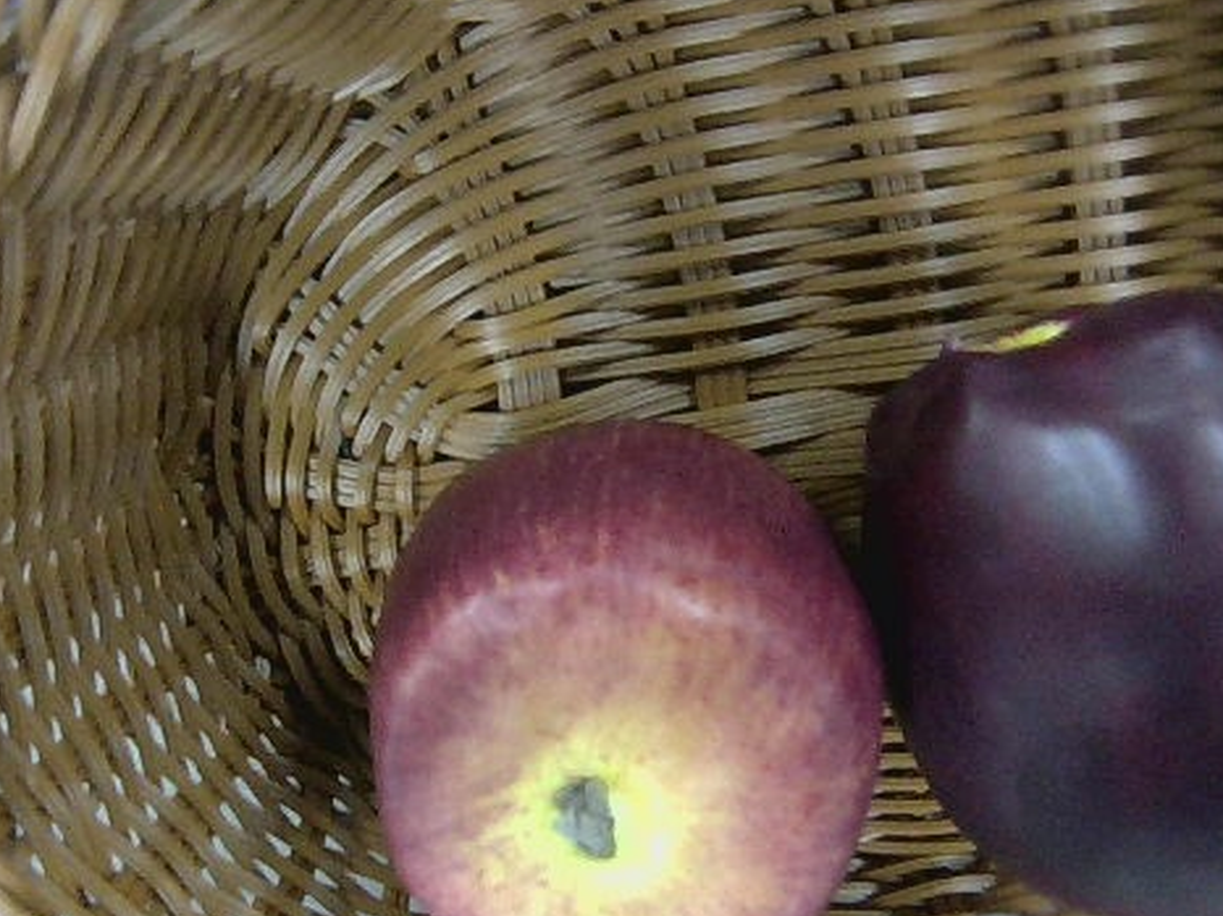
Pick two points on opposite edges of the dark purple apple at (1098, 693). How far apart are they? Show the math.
Physical size ≈ 8.4 cm
Endpoints: (1098, 308), (1098, 912)
Size in the image = 912 - 308 = 604 px
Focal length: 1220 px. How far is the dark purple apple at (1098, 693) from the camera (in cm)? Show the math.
Distance = focal length * physical size / size in the image = 1220 * 8.4 / 604 = 17.0 cm
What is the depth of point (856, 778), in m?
0.16
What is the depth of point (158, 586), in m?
0.20
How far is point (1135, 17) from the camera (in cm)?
19.5
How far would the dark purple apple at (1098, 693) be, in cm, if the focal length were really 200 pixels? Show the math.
Distance = focal length * physical size / size in the image = 200 * 8.4 / 604 = 2.8 cm
